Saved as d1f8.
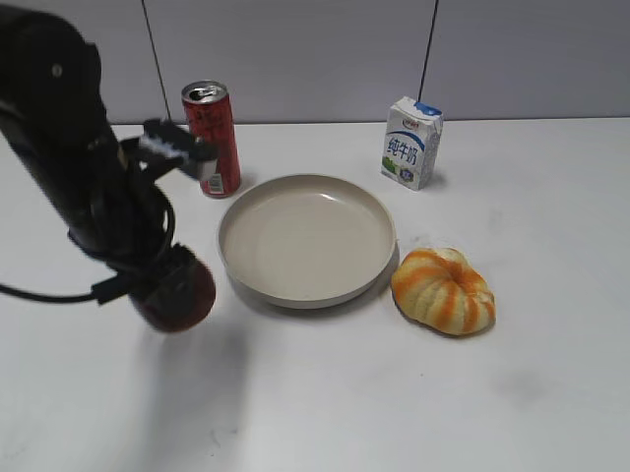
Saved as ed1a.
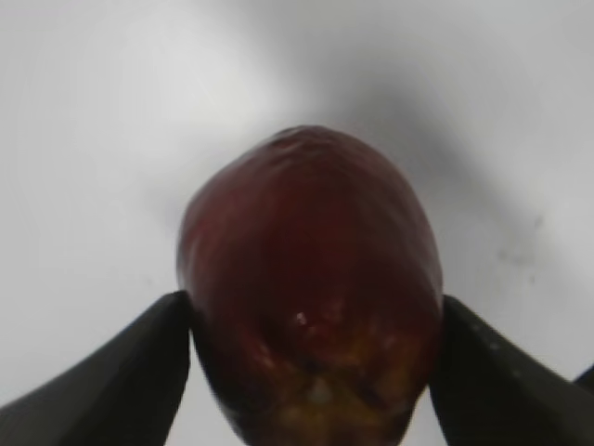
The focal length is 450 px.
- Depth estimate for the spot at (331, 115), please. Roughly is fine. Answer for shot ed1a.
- approx. 199 mm
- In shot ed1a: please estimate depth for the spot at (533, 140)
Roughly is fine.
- approx. 206 mm
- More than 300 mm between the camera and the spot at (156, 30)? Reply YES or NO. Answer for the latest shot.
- NO
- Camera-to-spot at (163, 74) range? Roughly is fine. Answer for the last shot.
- approx. 193 mm
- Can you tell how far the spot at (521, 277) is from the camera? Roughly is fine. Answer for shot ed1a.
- approx. 220 mm
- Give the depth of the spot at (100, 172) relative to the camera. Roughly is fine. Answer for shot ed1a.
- approx. 203 mm
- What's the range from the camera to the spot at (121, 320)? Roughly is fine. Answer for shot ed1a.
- approx. 221 mm
